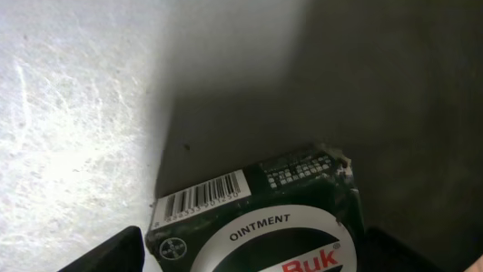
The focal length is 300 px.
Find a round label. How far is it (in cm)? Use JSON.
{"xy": [282, 247], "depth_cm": 9.0}
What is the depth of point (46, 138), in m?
0.090
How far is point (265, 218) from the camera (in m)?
0.086
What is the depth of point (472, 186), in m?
0.115
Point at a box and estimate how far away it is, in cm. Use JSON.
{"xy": [254, 234], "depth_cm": 8.7}
